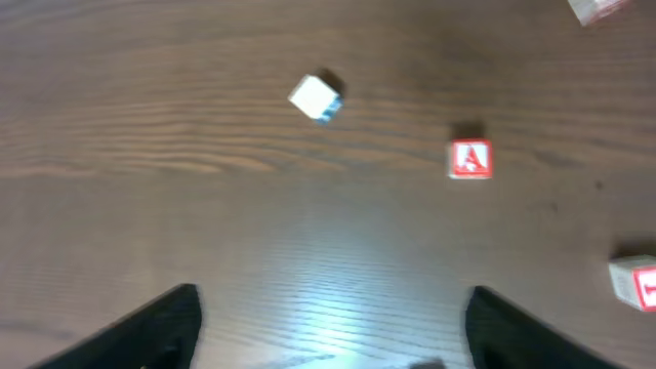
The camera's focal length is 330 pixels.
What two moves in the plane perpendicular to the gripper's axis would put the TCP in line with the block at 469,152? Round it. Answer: 11 cm right / 2 cm down
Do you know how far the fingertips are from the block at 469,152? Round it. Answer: approximately 22 cm
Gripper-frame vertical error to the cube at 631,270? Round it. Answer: 10 cm down
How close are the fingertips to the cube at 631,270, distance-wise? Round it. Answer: approximately 28 cm
